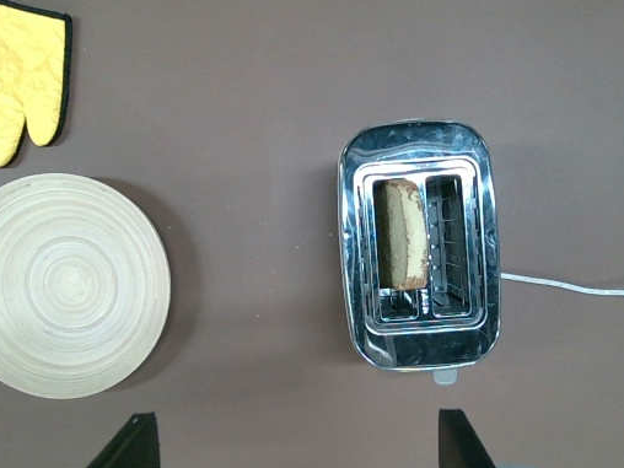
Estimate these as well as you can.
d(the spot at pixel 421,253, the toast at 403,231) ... 2.7 cm.
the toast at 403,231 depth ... 43.5 cm.
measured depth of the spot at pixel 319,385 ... 65.6 cm.
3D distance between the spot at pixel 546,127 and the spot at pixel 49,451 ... 83.5 cm.
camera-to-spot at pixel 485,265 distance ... 46.1 cm.
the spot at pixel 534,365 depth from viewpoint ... 63.2 cm.
